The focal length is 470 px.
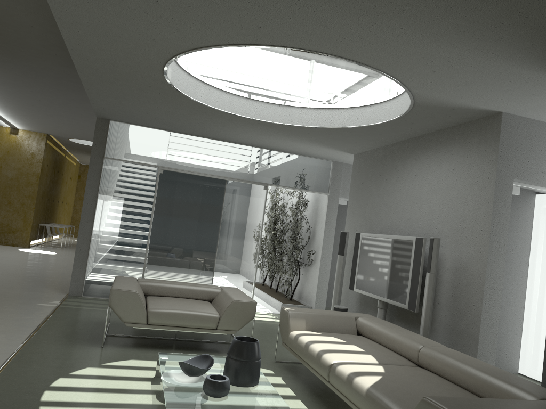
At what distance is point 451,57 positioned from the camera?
3351mm

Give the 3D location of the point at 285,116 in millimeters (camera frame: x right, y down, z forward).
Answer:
(158, -1115, 5977)

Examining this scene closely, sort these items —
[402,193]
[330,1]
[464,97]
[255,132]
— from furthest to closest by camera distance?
[255,132] → [402,193] → [464,97] → [330,1]

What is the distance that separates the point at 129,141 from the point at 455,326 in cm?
527

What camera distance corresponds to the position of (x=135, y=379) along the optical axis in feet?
12.4

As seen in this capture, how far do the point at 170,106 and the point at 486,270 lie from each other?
4.00 metres

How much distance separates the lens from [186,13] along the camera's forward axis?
10.5ft

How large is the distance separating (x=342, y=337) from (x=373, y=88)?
2587mm

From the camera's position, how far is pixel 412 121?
16.7 feet

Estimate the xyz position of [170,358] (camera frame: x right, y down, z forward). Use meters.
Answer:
(-0.82, 1.24, 3.79)

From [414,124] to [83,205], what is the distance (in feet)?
15.9

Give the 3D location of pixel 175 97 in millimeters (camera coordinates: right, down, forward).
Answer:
(-1112, -1228, 5404)

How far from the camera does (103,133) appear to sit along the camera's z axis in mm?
7192

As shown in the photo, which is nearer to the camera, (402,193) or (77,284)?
(402,193)

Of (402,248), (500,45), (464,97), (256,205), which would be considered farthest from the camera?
(256,205)

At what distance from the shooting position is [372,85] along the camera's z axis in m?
4.94

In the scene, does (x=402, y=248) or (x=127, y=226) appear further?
(x=127, y=226)

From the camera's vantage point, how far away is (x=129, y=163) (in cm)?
728

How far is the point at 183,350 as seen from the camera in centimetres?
484

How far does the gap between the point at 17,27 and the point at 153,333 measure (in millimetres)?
3914

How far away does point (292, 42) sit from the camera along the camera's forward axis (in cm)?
345

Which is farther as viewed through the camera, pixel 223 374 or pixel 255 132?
pixel 255 132

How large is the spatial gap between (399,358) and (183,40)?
3.09m
